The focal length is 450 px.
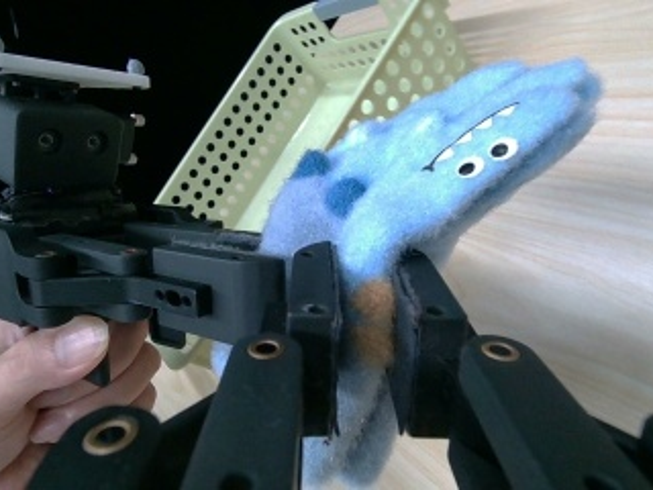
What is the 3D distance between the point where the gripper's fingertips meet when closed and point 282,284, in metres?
0.018

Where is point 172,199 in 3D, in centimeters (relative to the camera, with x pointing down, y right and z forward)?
(-4.4, -14.7, 41.8)

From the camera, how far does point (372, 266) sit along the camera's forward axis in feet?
0.294

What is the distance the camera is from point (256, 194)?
457 mm

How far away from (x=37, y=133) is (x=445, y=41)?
9.82 inches

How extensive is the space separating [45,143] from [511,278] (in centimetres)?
21.9

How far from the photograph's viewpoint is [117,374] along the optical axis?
172mm

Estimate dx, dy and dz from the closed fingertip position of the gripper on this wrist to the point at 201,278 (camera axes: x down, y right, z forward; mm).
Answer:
(3, -39, 6)

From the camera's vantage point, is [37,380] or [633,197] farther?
[633,197]

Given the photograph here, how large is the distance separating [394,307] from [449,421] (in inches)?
0.91

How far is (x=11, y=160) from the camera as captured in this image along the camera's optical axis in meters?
0.152

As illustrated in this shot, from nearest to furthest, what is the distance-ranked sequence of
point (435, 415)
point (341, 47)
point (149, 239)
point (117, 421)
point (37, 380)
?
1. point (117, 421)
2. point (435, 415)
3. point (37, 380)
4. point (149, 239)
5. point (341, 47)

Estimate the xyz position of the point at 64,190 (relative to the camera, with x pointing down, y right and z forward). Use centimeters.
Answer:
(-2.1, -10.4, 17.1)

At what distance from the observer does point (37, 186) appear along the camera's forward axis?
0.532 feet

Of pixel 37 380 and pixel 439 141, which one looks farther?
pixel 37 380

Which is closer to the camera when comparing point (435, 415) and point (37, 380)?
point (435, 415)

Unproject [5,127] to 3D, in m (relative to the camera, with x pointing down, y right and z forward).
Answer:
(-0.041, -0.112, 0.149)

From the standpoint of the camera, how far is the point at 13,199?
0.156 meters

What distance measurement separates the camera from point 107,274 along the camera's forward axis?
125 mm

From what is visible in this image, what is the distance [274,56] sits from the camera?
1.427ft

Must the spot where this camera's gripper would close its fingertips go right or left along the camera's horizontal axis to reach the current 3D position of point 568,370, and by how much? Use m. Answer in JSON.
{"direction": "right", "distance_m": 0.099}

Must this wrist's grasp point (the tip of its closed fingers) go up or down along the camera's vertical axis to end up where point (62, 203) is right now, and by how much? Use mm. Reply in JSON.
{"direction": "up", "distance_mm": 23}

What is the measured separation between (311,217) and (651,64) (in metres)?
0.237

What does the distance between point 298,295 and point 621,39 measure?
28.2 cm

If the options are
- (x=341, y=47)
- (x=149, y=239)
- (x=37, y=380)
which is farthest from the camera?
(x=341, y=47)

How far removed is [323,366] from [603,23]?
1.000ft

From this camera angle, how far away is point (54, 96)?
168 mm
